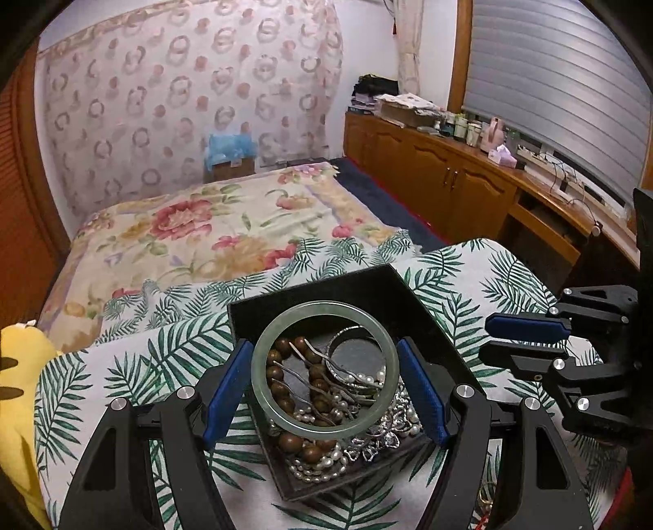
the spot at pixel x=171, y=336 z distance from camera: 19.3 cm
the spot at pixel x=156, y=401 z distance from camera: 15.0 cm
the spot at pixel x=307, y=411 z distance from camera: 15.3 cm
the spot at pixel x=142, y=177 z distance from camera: 136.0 cm
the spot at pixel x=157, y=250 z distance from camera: 71.2 cm
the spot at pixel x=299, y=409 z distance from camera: 15.5 cm
